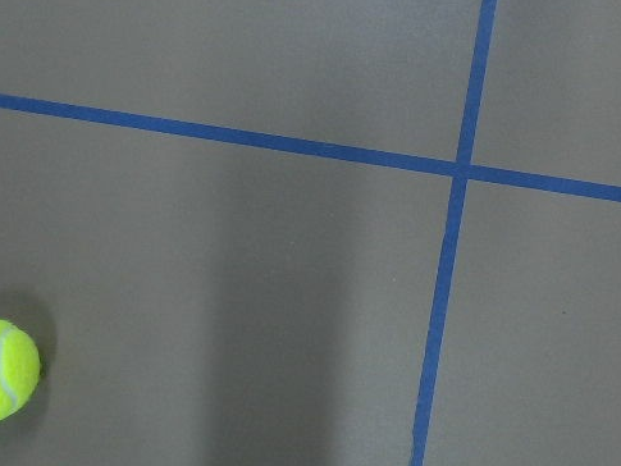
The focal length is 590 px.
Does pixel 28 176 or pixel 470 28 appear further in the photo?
pixel 28 176

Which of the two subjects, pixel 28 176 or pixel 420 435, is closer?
pixel 420 435

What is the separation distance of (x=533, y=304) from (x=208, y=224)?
23.1 cm

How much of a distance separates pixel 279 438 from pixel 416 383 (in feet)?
0.33

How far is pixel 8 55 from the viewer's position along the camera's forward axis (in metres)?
0.44

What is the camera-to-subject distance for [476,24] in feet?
1.31

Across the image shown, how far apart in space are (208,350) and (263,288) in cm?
5.8

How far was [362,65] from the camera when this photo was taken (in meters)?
0.41

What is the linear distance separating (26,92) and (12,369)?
0.20 m

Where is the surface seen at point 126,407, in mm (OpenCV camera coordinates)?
(-129, 123, 429)

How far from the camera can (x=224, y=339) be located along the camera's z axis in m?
0.42

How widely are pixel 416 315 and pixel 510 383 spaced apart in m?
0.08

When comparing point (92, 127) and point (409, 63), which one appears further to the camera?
point (92, 127)

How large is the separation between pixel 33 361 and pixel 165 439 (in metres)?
0.10

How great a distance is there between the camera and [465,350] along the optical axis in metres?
0.40

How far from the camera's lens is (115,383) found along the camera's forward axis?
430 millimetres

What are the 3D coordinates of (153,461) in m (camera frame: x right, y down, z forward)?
(-0.109, 0.159, 0.426)

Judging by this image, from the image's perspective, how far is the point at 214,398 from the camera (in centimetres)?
42.1

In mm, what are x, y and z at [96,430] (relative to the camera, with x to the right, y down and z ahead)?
(-150, 139, 432)

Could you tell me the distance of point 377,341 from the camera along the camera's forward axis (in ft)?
1.34

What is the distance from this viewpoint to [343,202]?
0.41 m
